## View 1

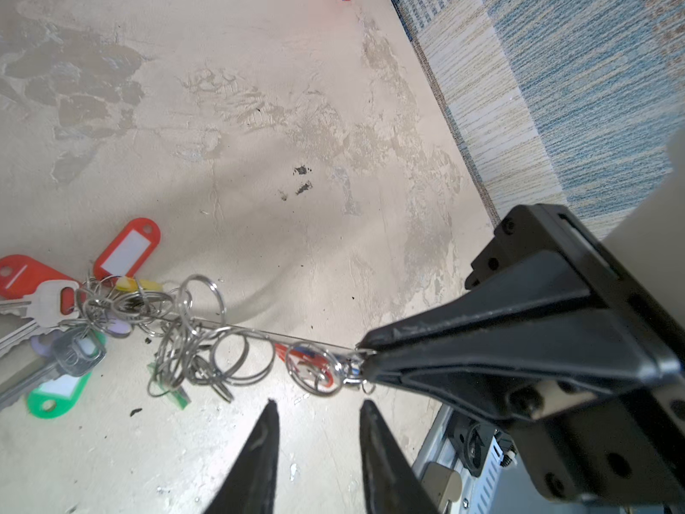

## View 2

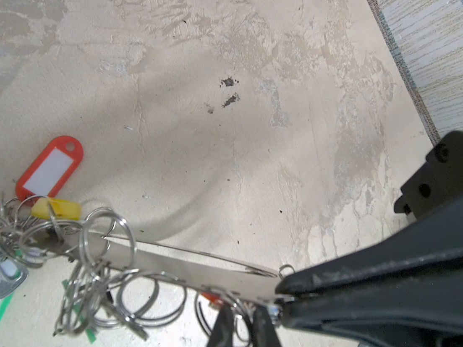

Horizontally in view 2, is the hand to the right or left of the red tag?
right

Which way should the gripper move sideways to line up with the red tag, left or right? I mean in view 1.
left

